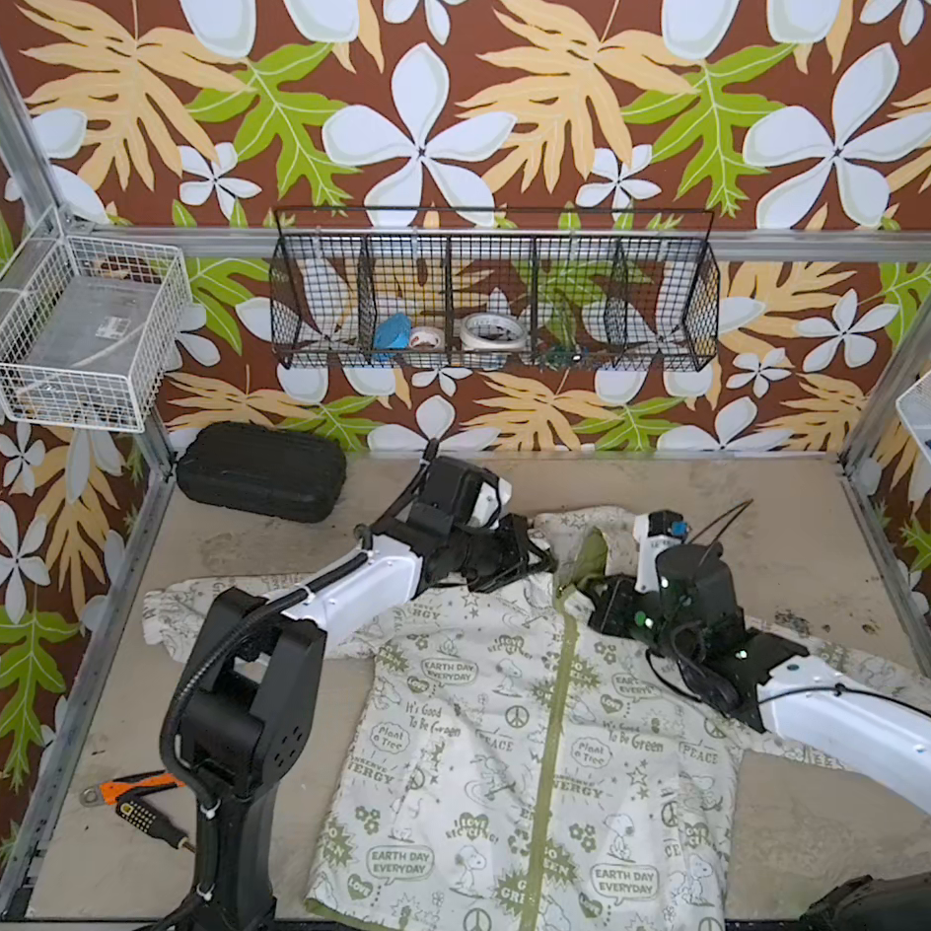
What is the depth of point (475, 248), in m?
0.94
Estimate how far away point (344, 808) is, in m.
0.85
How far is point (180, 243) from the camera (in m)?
0.94
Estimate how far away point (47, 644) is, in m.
0.94
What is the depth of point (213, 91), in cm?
82.3
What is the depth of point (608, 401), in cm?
119.6
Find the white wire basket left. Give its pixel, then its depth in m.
(86, 330), 0.880 m
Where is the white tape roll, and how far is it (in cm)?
(478, 330), 100.1 cm
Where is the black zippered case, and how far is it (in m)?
(294, 476), 1.135 m
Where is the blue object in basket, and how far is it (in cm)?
(393, 332), 94.6 cm
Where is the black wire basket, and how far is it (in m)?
(639, 289), 0.994 m
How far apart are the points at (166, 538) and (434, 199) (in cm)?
64.8
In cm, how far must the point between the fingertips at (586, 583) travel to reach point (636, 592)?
10.3
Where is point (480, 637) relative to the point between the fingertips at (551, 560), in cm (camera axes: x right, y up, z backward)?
-9.0, -10.9, -6.7
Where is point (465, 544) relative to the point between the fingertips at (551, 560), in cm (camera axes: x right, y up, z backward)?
-11.1, 2.3, 11.5
